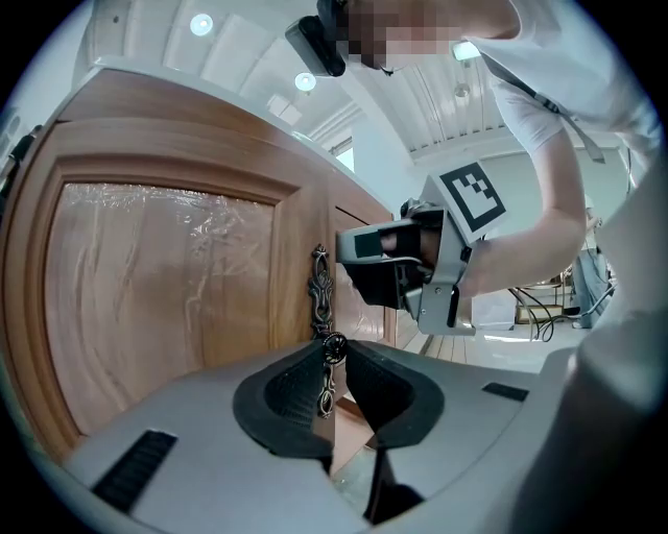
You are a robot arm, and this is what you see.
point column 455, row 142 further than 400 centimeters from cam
no

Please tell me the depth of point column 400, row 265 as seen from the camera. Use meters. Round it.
Depth: 0.16 meters.

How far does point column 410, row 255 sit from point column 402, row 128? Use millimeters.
They're about 3193 millimeters apart.

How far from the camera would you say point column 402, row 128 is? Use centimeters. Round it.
206 centimeters, roughly.

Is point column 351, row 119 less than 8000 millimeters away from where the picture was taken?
yes

